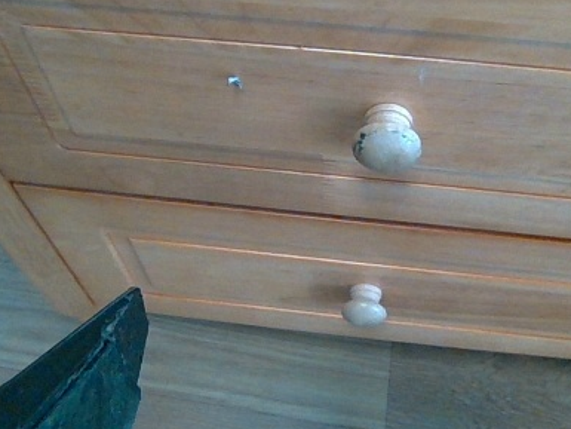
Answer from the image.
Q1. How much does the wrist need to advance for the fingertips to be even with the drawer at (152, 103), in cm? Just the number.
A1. 13.8

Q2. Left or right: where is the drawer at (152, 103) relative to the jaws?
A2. left

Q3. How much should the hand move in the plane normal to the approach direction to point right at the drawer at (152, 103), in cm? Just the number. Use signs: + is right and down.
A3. [-7.9, 2.4]

